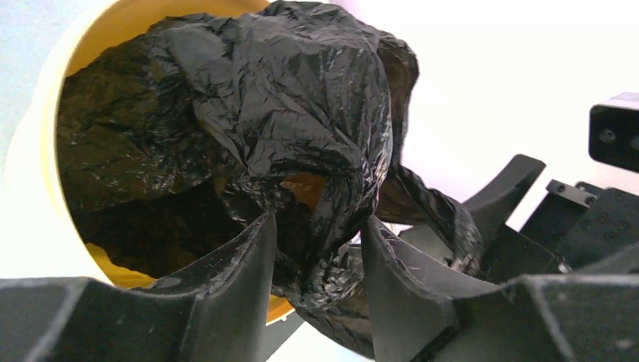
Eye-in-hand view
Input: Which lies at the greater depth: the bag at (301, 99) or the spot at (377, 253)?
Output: bag at (301, 99)
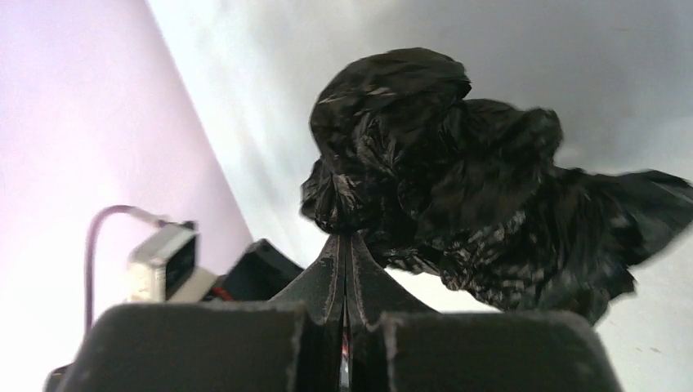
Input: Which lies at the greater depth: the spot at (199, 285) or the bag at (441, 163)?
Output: spot at (199, 285)
